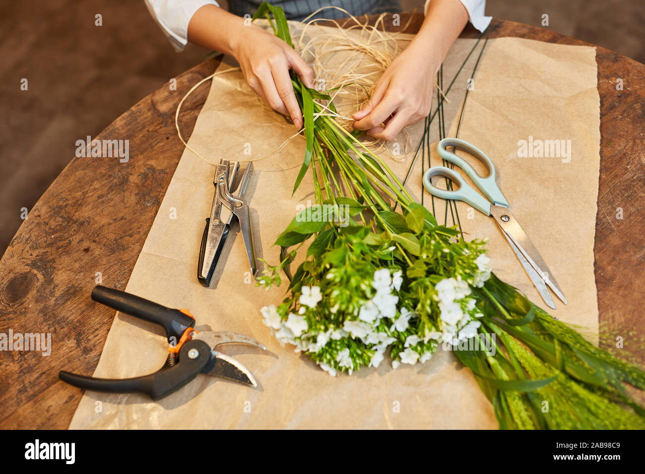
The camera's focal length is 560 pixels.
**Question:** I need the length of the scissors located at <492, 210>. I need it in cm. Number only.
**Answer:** 20.9

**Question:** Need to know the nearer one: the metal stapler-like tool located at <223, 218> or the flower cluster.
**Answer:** flower cluster

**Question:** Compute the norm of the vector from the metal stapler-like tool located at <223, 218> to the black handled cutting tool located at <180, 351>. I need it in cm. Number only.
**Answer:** 14.7

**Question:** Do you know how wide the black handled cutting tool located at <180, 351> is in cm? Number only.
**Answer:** 8.0

